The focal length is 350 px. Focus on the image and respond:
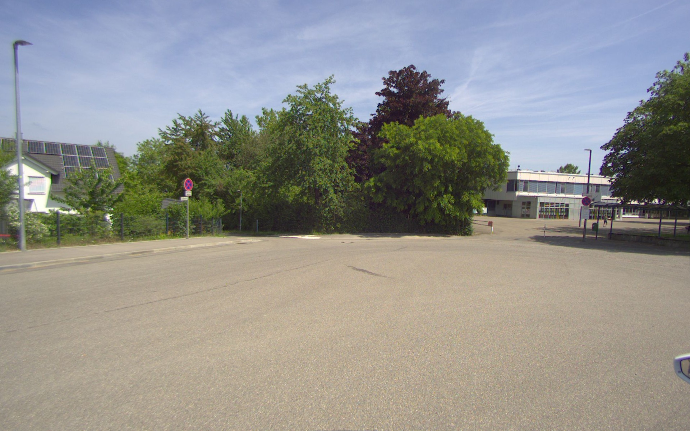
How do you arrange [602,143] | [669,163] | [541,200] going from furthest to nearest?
[541,200]
[602,143]
[669,163]

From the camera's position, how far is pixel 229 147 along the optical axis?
160ft

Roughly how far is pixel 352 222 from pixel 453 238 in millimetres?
7810

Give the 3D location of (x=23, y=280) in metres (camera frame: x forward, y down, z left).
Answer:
(7.28, 1.23, 6.68)

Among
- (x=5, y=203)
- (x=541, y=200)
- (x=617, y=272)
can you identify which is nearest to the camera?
(x=617, y=272)

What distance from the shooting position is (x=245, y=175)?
33276 mm

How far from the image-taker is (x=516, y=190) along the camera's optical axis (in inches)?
2501

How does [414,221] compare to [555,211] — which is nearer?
[414,221]

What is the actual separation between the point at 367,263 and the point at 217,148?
43.5m

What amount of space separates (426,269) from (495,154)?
20.9 meters

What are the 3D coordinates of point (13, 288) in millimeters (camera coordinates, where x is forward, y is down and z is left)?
(6475, 1244, 6122)

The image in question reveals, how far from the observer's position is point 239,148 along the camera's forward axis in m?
45.5

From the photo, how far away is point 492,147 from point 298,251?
62.3 ft

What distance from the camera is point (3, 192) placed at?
11159 millimetres

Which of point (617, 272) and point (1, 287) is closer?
point (1, 287)

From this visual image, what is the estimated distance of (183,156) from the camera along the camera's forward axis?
146 ft

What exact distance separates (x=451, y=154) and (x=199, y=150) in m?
31.8

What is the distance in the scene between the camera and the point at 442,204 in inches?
1065

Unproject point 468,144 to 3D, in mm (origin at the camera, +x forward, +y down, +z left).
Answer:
(27633, -5514, -9418)

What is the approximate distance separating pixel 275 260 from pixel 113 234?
26.6 feet

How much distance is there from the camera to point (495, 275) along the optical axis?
30.7 feet

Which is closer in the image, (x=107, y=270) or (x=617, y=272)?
(x=107, y=270)

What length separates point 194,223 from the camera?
2062 centimetres
